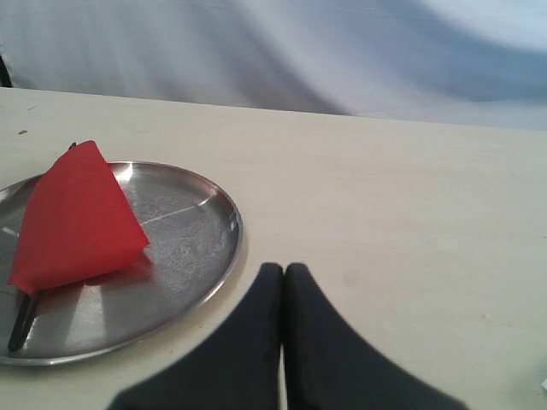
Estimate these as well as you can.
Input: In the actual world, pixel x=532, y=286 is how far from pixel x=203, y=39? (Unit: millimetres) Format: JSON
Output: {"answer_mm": 897}
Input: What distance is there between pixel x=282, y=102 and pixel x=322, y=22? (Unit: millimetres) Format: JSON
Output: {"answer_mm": 220}
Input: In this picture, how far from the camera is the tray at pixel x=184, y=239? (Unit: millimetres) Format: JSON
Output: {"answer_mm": 409}
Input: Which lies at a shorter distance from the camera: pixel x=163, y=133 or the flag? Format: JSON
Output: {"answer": "flag"}
